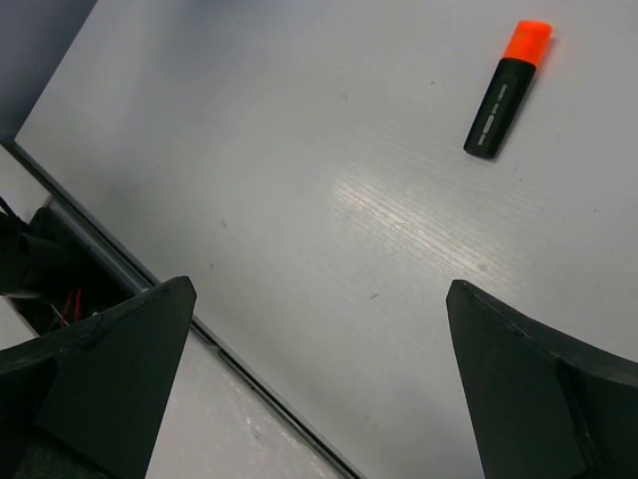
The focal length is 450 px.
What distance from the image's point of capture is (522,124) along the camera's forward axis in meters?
0.318

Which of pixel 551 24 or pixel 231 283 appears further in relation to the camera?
pixel 231 283

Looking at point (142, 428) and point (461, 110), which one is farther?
point (461, 110)

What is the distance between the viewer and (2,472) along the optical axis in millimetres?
71

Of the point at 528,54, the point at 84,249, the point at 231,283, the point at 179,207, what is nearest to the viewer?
the point at 528,54

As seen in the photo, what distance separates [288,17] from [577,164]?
30.6 cm

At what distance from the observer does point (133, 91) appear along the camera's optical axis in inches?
20.66

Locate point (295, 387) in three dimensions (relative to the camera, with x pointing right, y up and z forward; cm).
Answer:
(-1.8, -11.6, 35.2)

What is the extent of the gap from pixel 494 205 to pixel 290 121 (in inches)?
7.86

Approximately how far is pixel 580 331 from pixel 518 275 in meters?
0.050

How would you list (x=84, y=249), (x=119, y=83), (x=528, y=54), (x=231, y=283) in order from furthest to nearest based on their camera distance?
(x=119, y=83), (x=84, y=249), (x=231, y=283), (x=528, y=54)

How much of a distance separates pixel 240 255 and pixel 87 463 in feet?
1.032

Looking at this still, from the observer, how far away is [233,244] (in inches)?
16.14

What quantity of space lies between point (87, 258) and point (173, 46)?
257mm

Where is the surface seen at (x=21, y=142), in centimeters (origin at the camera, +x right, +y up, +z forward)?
(-40.0, 13.0, 60.6)

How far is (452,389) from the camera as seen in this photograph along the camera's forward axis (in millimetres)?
300

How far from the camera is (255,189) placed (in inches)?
16.25

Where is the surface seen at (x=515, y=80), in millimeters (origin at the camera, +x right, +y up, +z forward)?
(142, 115, 313)

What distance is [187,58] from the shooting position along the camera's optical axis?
49.6 centimetres

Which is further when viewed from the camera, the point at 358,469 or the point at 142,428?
the point at 358,469

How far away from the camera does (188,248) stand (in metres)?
0.433

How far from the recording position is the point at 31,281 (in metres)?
0.430

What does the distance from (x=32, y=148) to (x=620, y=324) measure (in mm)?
669
